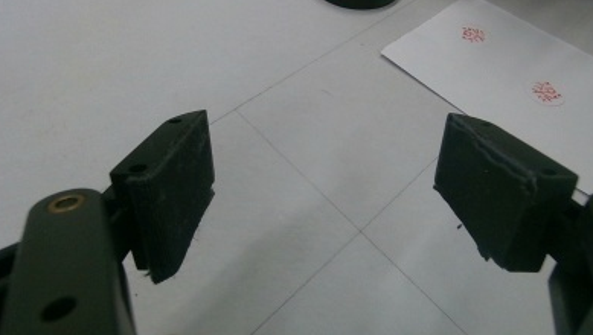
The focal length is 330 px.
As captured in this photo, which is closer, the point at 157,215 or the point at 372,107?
the point at 157,215

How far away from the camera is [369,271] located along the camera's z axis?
0.136 metres

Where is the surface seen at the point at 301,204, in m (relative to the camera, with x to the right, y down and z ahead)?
(0.002, 0.017, 0.151)

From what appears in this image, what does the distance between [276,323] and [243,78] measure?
0.430ft

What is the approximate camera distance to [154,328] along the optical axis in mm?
124

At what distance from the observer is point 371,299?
131mm

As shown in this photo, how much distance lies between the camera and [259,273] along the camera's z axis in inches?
5.32

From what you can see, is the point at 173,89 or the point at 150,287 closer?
the point at 150,287

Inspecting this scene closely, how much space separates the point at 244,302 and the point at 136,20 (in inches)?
7.55

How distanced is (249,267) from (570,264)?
0.345ft

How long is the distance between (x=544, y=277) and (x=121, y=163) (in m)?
0.163

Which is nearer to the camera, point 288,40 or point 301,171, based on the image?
point 301,171

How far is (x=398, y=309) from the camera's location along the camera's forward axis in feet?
0.423

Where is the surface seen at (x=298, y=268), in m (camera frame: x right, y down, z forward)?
(0.001, 0.042, 0.136)

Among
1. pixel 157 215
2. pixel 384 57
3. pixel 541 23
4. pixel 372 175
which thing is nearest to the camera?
pixel 157 215

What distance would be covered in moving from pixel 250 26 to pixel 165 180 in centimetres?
17.0

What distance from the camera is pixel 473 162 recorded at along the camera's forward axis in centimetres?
8.9

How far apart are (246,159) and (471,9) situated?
199 millimetres

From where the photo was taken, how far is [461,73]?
7.81 inches

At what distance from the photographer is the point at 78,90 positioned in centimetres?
18.3

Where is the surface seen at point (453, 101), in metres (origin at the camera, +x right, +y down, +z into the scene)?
(0.090, -0.038, 0.187)

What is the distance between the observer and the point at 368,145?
0.556 ft

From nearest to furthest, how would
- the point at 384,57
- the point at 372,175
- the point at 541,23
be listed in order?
the point at 372,175 → the point at 384,57 → the point at 541,23
